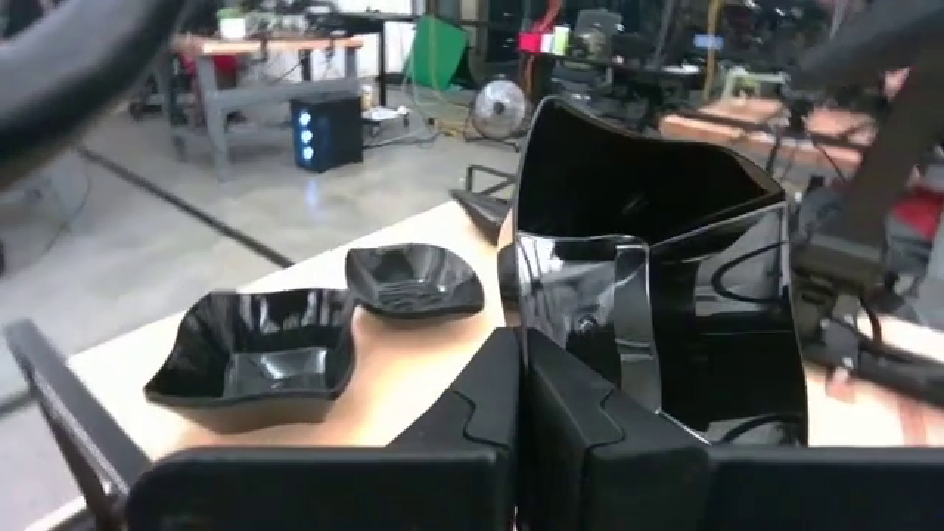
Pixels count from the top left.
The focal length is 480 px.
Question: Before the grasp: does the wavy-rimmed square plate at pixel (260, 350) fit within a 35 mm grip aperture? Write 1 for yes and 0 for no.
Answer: 0

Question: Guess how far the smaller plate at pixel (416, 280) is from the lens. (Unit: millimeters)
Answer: 328

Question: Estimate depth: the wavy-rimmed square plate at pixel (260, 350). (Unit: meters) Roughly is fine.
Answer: 0.26

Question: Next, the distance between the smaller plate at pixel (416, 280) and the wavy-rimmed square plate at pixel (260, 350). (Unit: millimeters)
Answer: 109

